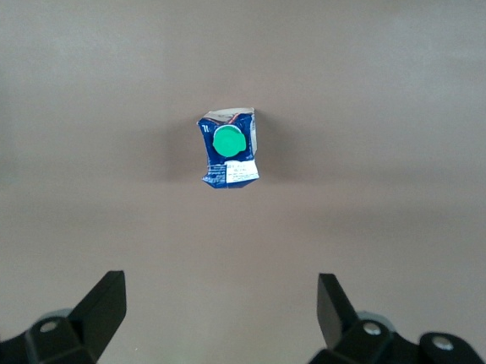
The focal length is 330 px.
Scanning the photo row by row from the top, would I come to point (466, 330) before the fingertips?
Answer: No
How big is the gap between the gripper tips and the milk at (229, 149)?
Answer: Approx. 0.194 metres
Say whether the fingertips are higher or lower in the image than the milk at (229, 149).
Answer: Lower
